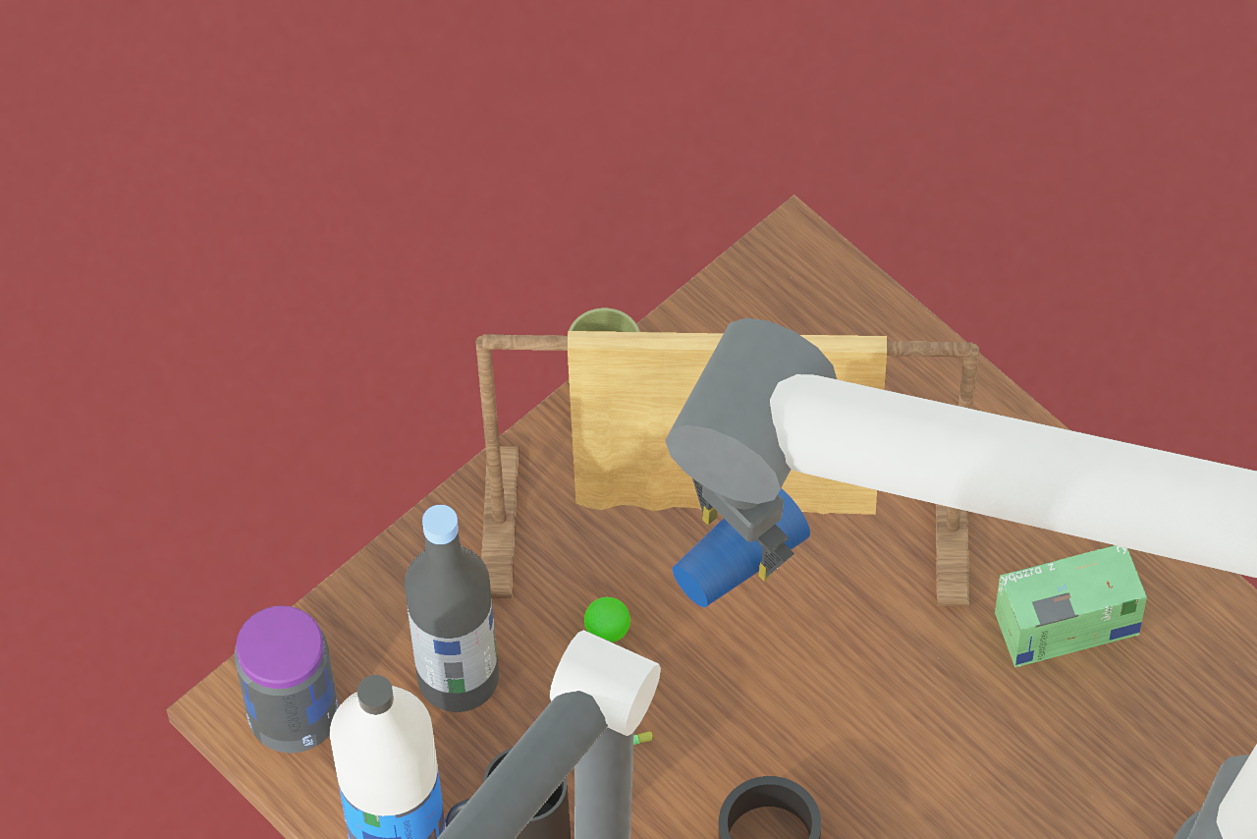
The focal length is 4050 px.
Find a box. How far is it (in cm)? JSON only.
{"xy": [1069, 604], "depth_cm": 370.5}
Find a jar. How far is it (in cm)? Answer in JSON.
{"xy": [286, 679], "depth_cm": 360.3}
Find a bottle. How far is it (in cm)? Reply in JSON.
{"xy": [387, 763], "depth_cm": 345.0}
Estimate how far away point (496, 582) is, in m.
3.799
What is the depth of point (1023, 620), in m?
3.697
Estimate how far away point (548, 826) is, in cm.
359.0
